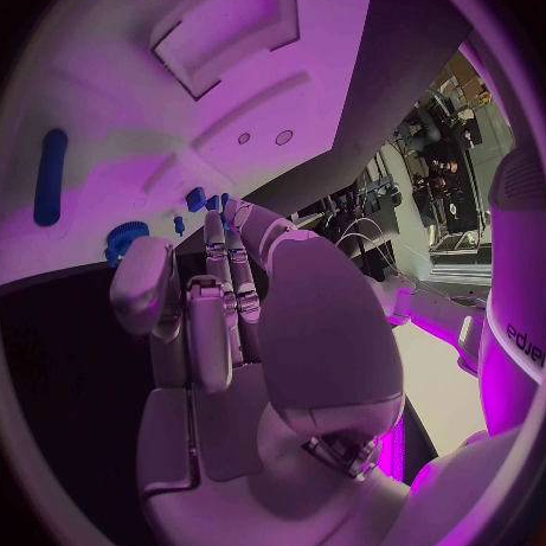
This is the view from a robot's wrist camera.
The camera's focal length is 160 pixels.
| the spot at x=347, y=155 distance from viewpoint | 0.298 m. |
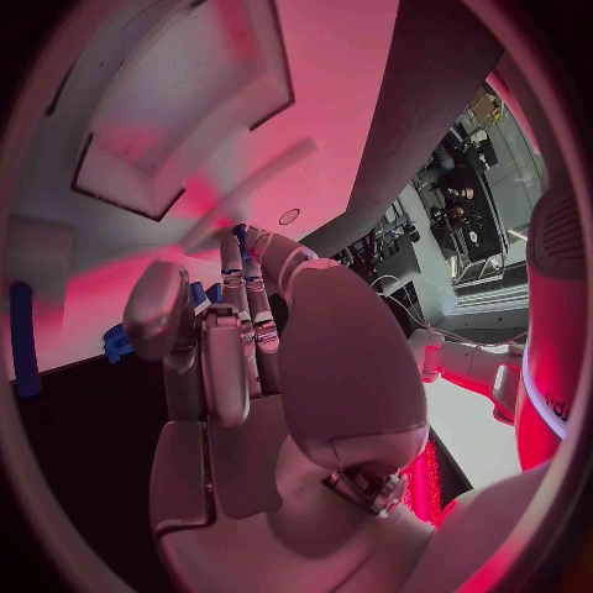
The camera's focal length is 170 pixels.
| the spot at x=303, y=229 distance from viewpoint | 0.213 m. |
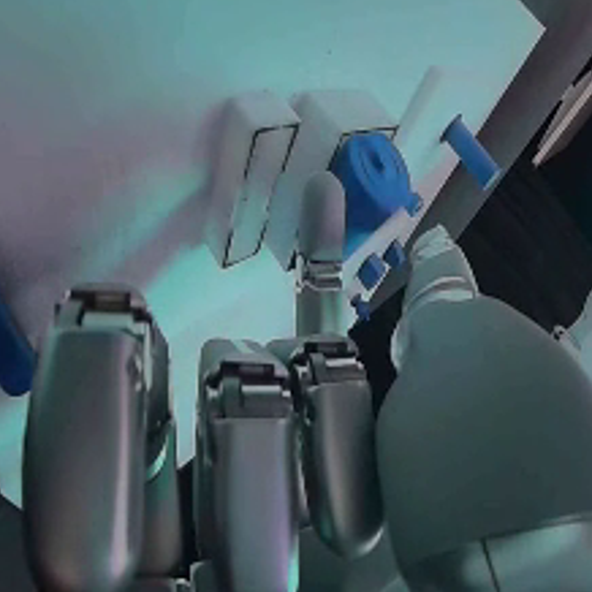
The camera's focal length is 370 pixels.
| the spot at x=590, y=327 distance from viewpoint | 0.244 m. |
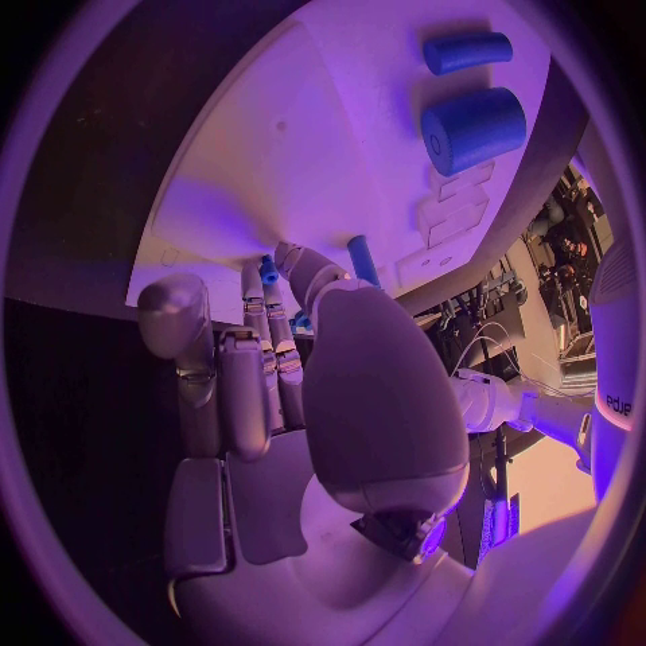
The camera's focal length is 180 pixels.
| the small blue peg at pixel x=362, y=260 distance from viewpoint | 0.134 m. |
